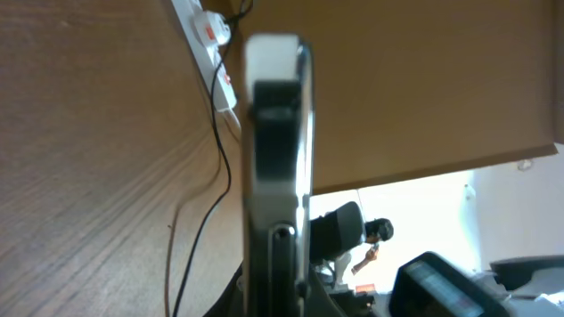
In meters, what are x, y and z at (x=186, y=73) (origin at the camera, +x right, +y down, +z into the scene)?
(-0.137, -0.122, 0.415)

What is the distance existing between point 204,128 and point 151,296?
0.791 ft

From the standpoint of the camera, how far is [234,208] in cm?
45.4

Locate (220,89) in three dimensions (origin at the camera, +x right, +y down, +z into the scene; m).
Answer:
(-0.101, -0.114, 0.478)

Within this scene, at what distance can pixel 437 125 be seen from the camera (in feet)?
2.608

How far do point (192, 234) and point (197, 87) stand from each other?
8.77 inches

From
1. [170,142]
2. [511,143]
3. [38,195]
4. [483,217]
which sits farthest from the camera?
[483,217]

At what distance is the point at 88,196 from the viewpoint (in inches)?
8.28

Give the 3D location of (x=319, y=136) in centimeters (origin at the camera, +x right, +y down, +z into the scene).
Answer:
(11.1, -6.5, 85.8)

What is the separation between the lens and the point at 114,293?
0.210m

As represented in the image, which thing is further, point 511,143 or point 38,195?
point 511,143

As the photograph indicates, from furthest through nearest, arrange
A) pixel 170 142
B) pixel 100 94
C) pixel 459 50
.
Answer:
1. pixel 459 50
2. pixel 170 142
3. pixel 100 94

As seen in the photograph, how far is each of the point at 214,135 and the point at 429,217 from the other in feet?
9.470

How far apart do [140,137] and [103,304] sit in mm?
148

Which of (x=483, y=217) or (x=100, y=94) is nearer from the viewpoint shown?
(x=100, y=94)

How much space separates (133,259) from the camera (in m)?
0.235

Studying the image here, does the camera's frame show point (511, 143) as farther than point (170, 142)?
Yes

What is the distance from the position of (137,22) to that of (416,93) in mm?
682

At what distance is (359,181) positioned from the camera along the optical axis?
900mm

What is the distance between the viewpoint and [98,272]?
0.665ft

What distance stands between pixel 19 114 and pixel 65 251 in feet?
0.299

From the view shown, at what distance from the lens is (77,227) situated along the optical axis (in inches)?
7.71

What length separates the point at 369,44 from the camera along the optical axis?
73.1 centimetres
